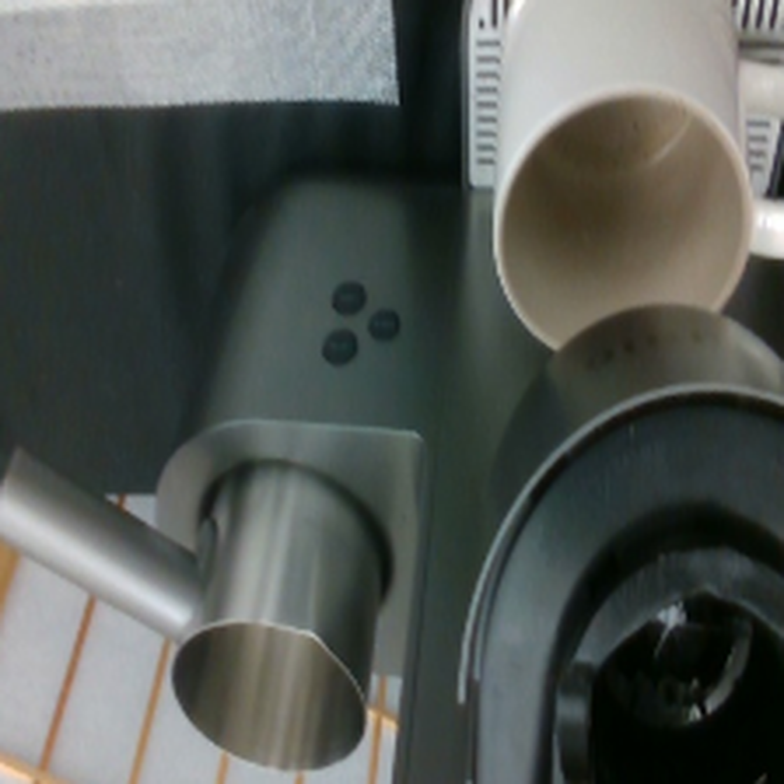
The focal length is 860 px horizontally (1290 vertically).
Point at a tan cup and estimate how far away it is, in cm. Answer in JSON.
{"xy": [621, 180], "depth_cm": 40.6}
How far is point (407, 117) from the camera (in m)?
0.449
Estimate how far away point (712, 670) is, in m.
0.223
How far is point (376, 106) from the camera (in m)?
0.449
